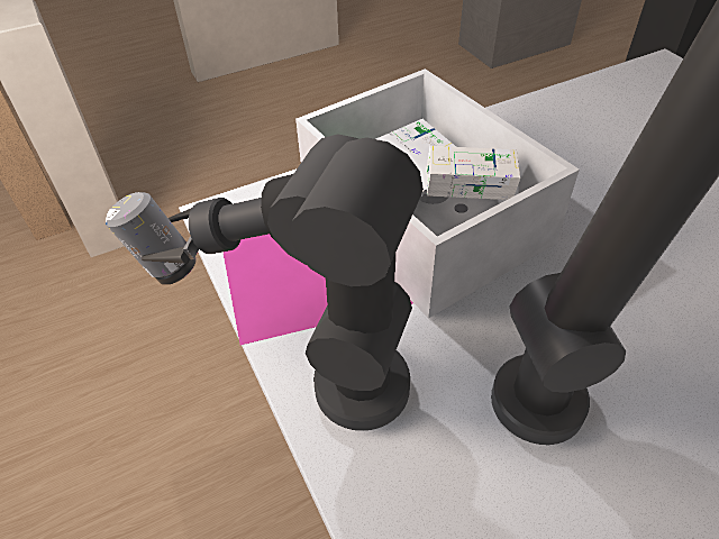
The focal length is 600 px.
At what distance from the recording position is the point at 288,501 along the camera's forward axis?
5.690 ft

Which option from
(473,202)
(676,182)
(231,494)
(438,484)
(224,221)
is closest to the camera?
(676,182)

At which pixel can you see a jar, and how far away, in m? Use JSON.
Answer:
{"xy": [148, 235], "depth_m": 0.766}

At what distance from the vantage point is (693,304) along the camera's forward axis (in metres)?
0.99

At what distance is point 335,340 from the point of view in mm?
718

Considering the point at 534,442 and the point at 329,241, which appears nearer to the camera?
the point at 329,241

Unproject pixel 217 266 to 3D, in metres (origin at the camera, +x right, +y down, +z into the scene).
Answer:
(-0.256, -0.005, 1.073)

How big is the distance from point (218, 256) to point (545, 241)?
23.24 inches

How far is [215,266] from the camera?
3.519ft

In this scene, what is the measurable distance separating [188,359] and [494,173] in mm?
1438

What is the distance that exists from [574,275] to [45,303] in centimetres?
215.5

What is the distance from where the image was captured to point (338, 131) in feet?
3.76

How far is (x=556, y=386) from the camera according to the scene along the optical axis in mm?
727

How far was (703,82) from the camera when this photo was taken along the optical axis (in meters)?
0.48

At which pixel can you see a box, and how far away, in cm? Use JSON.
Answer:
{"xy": [472, 172], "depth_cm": 99.8}

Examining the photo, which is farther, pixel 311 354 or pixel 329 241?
pixel 311 354

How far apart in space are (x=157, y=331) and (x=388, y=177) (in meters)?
1.77

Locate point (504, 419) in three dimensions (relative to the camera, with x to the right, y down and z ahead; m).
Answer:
(0.203, 0.210, 0.833)

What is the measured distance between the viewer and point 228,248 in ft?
2.46
